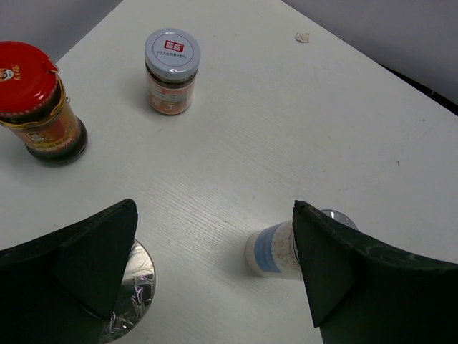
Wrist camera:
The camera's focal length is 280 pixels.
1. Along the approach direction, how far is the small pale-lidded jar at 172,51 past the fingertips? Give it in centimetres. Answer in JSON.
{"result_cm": 21.6}
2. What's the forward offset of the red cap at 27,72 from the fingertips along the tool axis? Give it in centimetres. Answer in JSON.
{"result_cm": 12.1}
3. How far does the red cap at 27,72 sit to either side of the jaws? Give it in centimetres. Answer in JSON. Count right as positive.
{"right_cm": -15.2}
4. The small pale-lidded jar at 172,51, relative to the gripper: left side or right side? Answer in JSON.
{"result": "left"}
